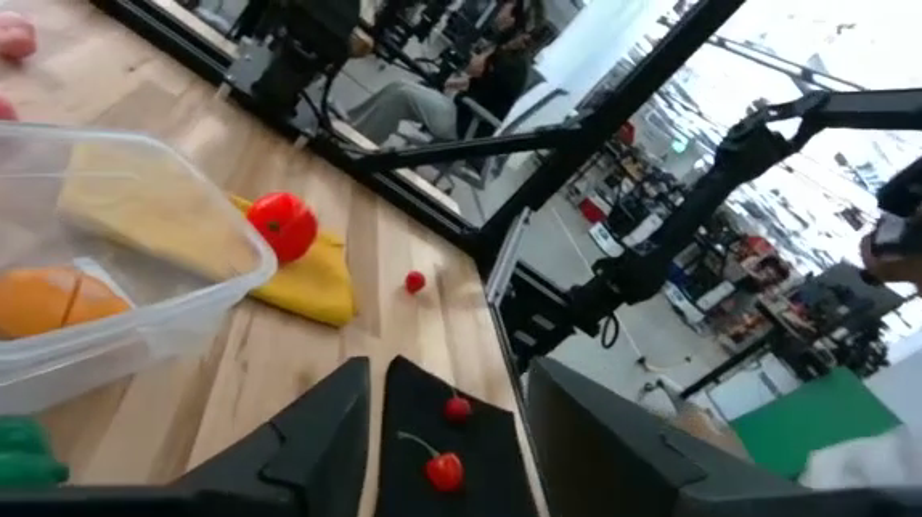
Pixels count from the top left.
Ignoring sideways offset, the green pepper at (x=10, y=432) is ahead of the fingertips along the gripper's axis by 6.9 centimetres.
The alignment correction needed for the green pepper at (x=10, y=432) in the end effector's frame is 16.2 centimetres left and 6.1 centimetres down.
